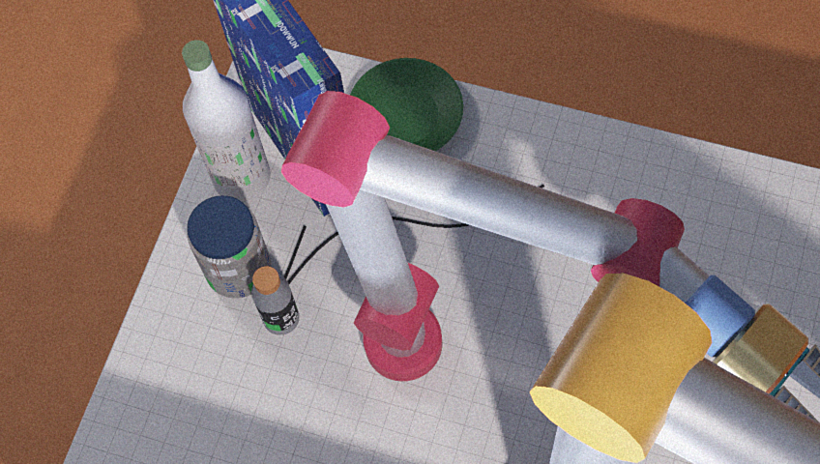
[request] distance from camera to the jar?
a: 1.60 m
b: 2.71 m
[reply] a: 1.60 m
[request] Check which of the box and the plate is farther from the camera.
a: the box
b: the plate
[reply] b: the plate
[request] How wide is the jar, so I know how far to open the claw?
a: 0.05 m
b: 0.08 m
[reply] b: 0.08 m
